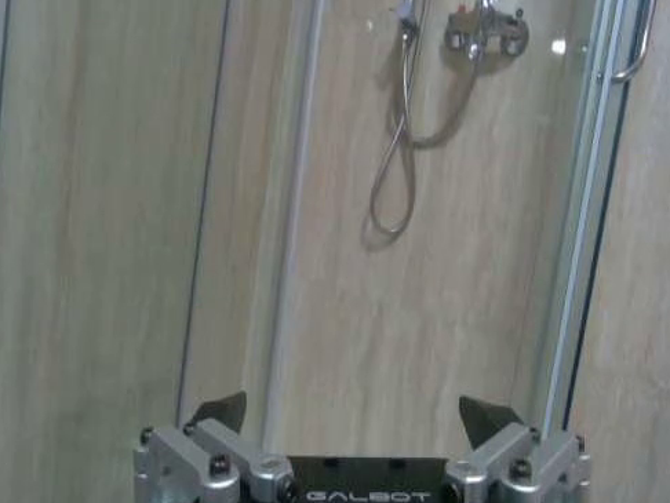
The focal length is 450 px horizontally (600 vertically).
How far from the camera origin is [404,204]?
1.195 meters

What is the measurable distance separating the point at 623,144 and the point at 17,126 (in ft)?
3.846

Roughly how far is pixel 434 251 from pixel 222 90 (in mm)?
604

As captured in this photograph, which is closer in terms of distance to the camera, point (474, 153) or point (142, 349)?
point (142, 349)

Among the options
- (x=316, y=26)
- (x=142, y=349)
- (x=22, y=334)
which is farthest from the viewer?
(x=316, y=26)

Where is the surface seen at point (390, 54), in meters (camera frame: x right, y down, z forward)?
(0.150, -0.395, 1.212)

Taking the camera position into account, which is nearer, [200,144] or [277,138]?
[200,144]

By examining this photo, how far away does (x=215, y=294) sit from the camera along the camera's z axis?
3.802ft

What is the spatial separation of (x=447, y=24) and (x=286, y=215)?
574 mm

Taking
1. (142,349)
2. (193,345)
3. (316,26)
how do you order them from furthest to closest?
1. (316,26)
2. (193,345)
3. (142,349)

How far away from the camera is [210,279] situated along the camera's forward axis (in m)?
1.129

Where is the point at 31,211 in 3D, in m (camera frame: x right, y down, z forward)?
(-0.435, -0.043, 0.644)

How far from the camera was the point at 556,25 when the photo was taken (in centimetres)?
109.7

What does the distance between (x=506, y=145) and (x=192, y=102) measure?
2.455 ft

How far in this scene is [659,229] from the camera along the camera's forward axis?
1026mm

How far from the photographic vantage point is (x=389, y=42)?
3.981 ft

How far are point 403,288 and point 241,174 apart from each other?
0.481m

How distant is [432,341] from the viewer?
117.0 cm

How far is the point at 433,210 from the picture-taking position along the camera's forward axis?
117.3cm

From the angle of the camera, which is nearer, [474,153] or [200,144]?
[200,144]

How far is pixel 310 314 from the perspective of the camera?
1.270 metres

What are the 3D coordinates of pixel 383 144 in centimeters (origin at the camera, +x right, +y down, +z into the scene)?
(13.2, -21.6, 121.3)

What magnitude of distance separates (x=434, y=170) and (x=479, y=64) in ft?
0.738
